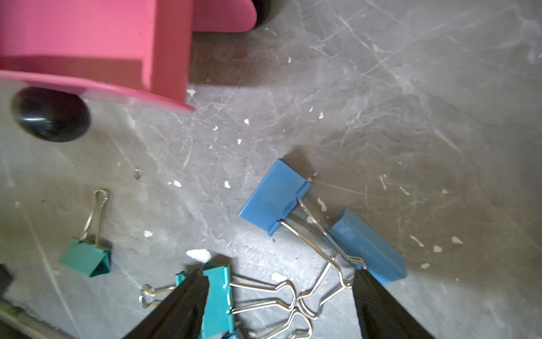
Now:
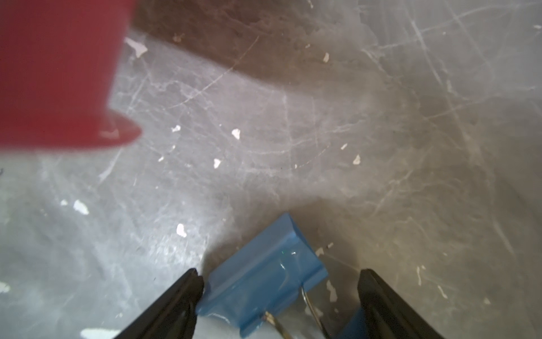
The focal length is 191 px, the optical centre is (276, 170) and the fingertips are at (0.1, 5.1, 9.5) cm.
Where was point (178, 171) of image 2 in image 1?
[220, 151]
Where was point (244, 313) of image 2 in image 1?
[267, 221]
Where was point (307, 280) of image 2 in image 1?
[299, 192]
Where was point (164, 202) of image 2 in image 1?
[216, 170]
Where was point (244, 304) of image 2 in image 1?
[265, 214]
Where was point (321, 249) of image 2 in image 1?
[309, 178]
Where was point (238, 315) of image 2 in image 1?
[263, 222]
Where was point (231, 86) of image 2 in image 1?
[239, 95]
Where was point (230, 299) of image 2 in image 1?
[253, 210]
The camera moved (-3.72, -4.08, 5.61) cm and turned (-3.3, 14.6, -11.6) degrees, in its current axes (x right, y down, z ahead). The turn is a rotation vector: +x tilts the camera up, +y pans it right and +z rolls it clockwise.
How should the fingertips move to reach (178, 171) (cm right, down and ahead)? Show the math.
In image 1: (220, 151)
Lens distortion: small
Corrected for the turn = (220, 151) rotated by (3.3, -14.6, 11.6) degrees = (168, 119)
Shift in y = 119 - 171 = -52 px
Pixels from centre = 119 - 170 = -51 px
Depth = (focal length * move down - pixels from centre * move ahead) / shift = (191 * (-4.08) - (-51) * 5.61) / (-52) = (-779.28 - (-286.11)) / (-52) = -493.17 / (-52) = 9.5 cm
Right of the camera = (x - centre x) * depth / focal length = (178 - 276) * 9.5 / 191 = -4.9 cm
Down from the camera = (y - centre y) * depth / focal length = (171 - 170) * 9.5 / 191 = 0.0 cm
From the fingertips = (right, down, depth) - fingertips = (-4.9, 0.0, 9.5) - (0.1, 5.1, 9.5) = (-5.0, -5.1, 0.0) cm
Between the fingers? no
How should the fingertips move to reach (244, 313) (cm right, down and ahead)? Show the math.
In image 1: (267, 221)
Lens distortion: small
Corrected for the turn = (267, 221) rotated by (3.3, -14.6, 11.6) degrees = (208, 204)
Shift in y = 204 - 313 = -109 px
Pixels from centre = 204 - 170 = 34 px
Depth = (focal length * move down - pixels from centre * move ahead) / shift = (191 * (-4.08) - 34 * 5.61) / (-109) = (-779.28 - 190.74) / (-109) = -970.02 / (-109) = 8.9 cm
Right of the camera ≈ -1.5 cm
Down from the camera ≈ 6.3 cm
From the fingertips = (right, down, depth) - fingertips = (-1.5, 6.3, 8.9) - (0.1, 5.1, 9.5) = (-1.6, 1.2, -0.6) cm
Between the fingers? yes
